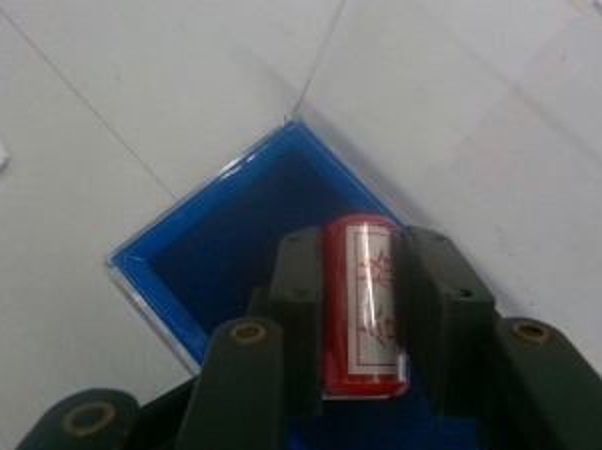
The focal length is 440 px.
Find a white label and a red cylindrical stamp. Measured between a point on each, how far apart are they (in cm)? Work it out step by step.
White label: pixel (373, 335), depth: about 8.4 cm
Red cylindrical stamp: pixel (367, 373), depth: about 8.3 cm
Difference in the image plane: about 0.7 cm
Depth difference = 8.4 - 8.3 = 0.1 cm
Total distance = sqrt(difference in the image plane^2 + depth difference^2) = sqrt(0.7^2 + 0.1^2) = 0.7 cm
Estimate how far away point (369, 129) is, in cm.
18.4
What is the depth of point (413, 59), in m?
0.197
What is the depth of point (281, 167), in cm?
15.9
